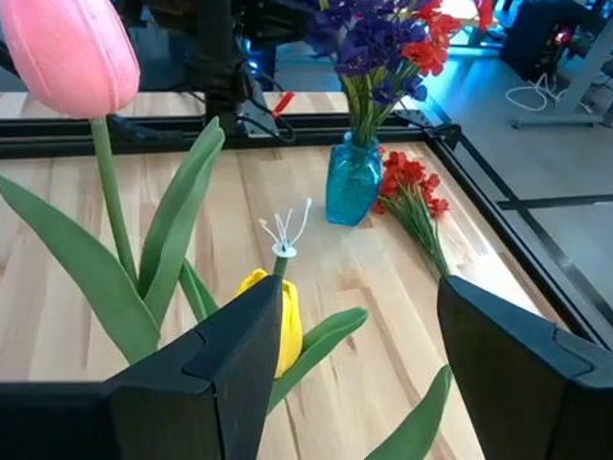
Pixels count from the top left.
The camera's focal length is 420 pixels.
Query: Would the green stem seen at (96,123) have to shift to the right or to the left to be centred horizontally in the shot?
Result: right
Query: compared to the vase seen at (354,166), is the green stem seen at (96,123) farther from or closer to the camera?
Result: closer
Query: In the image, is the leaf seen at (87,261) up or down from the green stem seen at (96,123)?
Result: down
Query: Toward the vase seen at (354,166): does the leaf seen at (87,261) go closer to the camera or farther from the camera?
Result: farther
